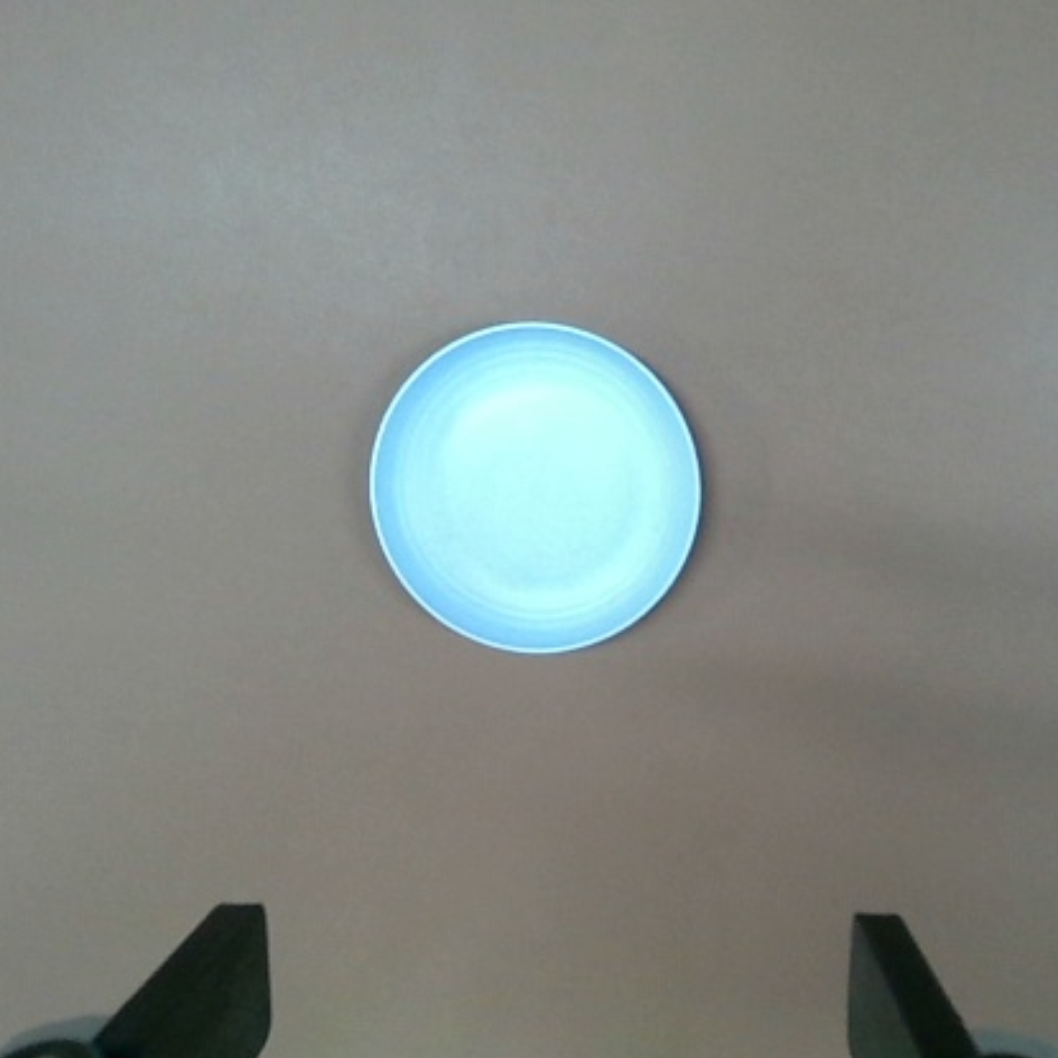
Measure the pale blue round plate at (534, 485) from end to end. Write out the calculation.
Actual size ≈ 20.0 cm
Edge pixels: (370, 488), (702, 488)
Size in the image = 702 - 370 = 332 px
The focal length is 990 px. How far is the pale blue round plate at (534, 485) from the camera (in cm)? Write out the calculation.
Distance = focal length · actual size / size in the image = 990 · 20.0 / 332 = 59.6 cm
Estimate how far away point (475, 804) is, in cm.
66.8
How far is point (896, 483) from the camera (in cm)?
61.0
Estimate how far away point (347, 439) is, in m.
0.615
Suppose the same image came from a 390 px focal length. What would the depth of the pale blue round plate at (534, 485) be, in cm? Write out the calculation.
Distance = focal length · actual size / size in the image = 390 · 20.0 / 332 = 23.5 cm
